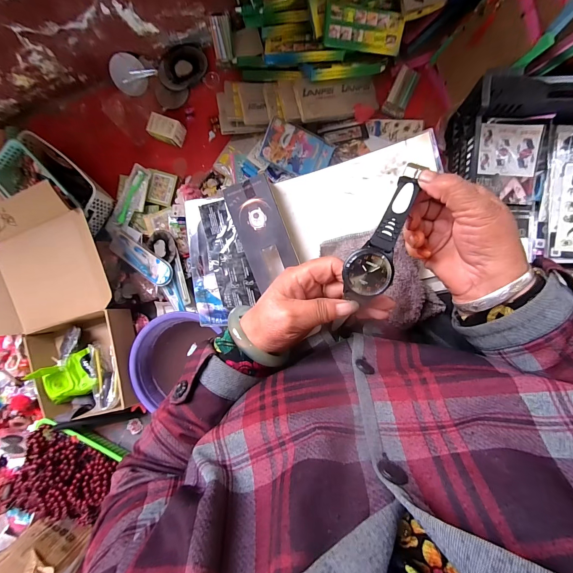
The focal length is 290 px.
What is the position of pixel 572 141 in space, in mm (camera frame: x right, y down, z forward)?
(629, -315, 683)

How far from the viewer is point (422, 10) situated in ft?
2.220

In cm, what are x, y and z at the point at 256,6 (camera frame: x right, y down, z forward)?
(-7.1, -63.7, 72.0)

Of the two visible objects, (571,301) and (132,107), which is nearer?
(571,301)

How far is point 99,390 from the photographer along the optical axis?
2.577 ft

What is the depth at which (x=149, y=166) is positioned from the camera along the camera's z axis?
87.6 cm

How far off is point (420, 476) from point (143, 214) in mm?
893

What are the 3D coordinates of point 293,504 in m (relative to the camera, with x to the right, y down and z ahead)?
(0.004, 0.128, 0.162)

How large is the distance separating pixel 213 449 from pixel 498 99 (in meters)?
0.858

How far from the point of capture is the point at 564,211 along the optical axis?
0.674 meters

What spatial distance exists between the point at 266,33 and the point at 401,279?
765 millimetres

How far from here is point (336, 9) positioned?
0.657 m

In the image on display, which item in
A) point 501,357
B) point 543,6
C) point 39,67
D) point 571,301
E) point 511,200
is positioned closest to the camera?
point 571,301

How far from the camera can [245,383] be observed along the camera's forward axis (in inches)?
10.99

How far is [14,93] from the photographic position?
82.9cm

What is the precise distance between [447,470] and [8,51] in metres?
1.135

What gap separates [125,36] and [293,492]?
1.036m

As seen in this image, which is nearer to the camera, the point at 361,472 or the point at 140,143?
the point at 361,472

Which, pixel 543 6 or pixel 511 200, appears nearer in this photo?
pixel 543 6

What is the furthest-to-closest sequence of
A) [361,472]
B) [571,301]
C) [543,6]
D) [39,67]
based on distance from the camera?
[39,67], [543,6], [571,301], [361,472]

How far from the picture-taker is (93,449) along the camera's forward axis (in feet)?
2.667

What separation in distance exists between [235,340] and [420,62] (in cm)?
85.6

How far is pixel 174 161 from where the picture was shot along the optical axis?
0.859 m
